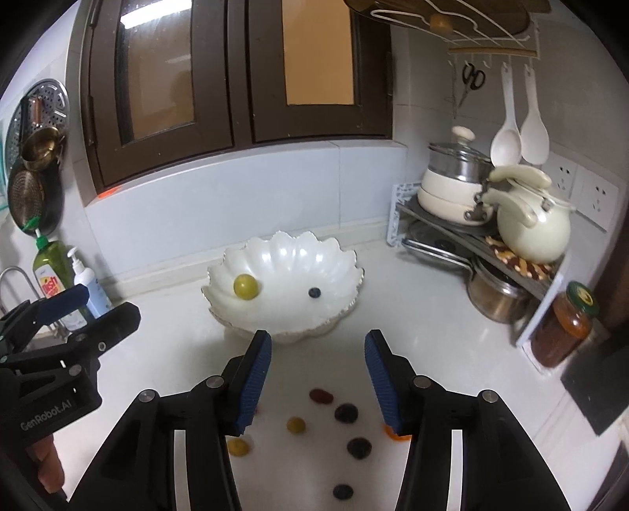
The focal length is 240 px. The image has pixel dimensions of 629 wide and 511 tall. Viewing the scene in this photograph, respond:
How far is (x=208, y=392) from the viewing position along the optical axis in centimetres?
6.9

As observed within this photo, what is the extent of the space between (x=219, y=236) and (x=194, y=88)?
33.7 cm

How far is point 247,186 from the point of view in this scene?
0.454 metres

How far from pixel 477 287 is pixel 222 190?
1.755 feet

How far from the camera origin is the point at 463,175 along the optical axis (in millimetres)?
364

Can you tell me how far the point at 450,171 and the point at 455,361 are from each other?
33.4cm

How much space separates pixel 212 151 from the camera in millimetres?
443

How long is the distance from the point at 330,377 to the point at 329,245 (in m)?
0.267

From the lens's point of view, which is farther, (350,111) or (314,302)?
(350,111)

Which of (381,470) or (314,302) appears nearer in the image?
(381,470)

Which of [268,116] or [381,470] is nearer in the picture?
[381,470]

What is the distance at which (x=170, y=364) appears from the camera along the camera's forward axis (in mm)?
327

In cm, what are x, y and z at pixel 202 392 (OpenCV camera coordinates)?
(-3.9, 4.1, 6.7)

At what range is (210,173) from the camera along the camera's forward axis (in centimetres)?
41.2

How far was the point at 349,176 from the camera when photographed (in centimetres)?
51.3

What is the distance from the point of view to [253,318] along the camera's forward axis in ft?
1.324

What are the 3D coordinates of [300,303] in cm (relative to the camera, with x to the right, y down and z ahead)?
(-3.2, 6.0, 43.4)

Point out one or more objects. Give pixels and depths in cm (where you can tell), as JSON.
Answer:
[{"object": "green grape", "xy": [245, 288], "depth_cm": 42.5}, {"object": "jar", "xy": [565, 326]}, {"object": "cream kettle", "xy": [531, 231]}, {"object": "blueberry", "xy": [313, 292], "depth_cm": 43.7}, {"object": "white scalloped bowl", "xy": [338, 256], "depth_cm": 47.6}]
